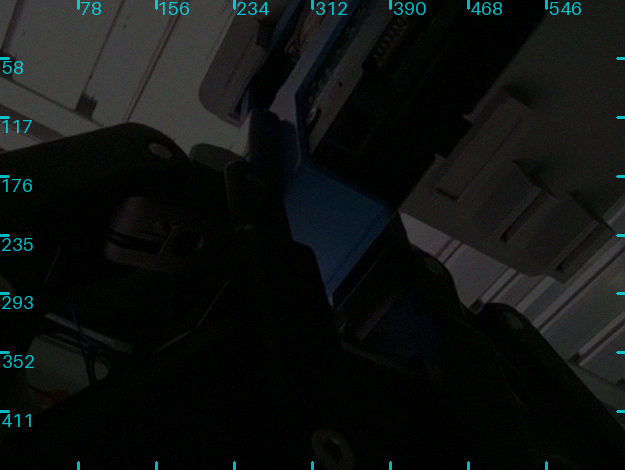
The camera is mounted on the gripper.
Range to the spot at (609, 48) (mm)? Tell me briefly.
The depth is 256 mm.
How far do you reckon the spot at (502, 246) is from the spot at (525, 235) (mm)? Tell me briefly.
It's about 28 mm.
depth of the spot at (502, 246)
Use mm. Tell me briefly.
I'd say 308 mm.
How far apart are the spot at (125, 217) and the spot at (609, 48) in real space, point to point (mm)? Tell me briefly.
Straight line: 237 mm.
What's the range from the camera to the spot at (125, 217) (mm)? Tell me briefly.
103 mm.
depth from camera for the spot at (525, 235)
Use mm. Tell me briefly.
281 mm, roughly.
